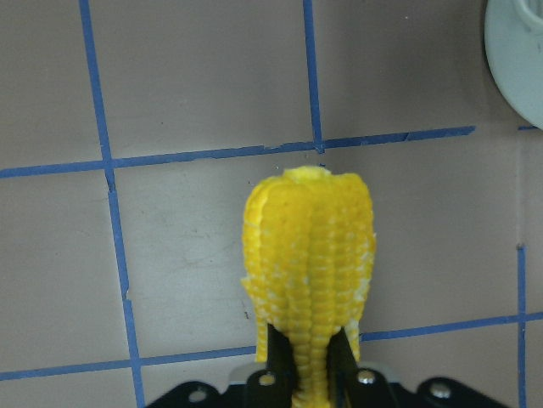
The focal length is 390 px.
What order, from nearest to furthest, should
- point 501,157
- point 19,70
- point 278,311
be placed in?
point 278,311 < point 19,70 < point 501,157

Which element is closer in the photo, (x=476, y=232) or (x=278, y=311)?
(x=278, y=311)

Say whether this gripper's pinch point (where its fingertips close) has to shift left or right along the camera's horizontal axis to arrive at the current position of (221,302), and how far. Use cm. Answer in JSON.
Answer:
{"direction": "left", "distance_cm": 7.6}

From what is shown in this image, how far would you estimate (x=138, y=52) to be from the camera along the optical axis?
429 mm

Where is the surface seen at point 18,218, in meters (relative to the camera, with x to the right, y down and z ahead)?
(-0.290, 0.014, 0.445)

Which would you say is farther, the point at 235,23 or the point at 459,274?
the point at 459,274

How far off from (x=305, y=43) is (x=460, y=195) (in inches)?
9.96

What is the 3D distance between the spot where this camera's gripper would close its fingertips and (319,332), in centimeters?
1.9

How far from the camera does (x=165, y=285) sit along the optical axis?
0.465 meters

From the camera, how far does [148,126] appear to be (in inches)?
17.33

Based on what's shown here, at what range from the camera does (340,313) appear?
0.140 m

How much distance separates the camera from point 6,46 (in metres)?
0.421

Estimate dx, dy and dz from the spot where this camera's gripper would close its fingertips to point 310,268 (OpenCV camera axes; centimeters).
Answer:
(0.0, -3.6, -2.4)

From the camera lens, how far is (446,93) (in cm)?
45.2

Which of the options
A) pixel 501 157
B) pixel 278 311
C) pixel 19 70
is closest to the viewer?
pixel 278 311

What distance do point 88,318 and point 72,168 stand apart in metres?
0.176

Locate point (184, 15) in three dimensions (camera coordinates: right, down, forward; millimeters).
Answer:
(-97, -206, 427)

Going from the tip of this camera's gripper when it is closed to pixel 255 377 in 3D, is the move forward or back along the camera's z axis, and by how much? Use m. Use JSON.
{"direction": "back", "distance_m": 0.044}

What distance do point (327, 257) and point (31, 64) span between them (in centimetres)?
43.7

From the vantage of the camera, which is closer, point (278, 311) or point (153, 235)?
point (278, 311)

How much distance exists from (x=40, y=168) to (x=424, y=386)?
45.9cm

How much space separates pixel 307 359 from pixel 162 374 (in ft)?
1.292

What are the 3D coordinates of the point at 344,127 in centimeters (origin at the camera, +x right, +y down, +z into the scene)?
(8.1, -8.9, 45.1)

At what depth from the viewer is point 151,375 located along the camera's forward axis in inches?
18.82

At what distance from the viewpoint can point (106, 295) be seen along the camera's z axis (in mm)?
462

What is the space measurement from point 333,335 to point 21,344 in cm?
47.1

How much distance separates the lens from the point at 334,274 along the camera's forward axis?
0.452ft
